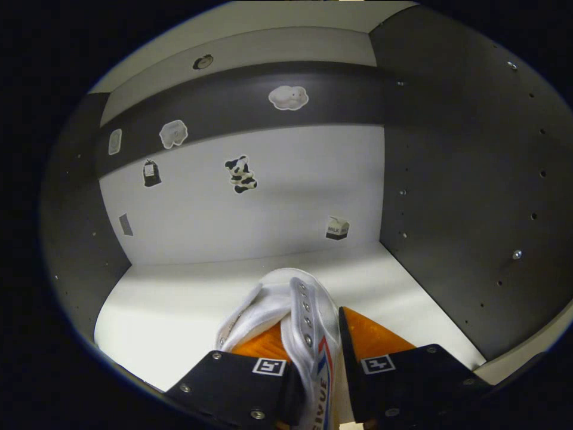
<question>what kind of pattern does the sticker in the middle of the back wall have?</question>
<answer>black and white cow-like patches</answer>
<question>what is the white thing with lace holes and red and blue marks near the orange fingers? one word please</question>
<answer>shoe</answer>
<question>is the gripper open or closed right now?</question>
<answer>it's partly open, with the white item between its fingers.</answer>
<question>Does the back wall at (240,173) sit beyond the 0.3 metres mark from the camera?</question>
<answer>No</answer>
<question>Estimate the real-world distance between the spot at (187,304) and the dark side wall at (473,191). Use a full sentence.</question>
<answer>The vector from the spot at (187,304) to the dark side wall at (473,191) has a length of 0.347 metres.</answer>
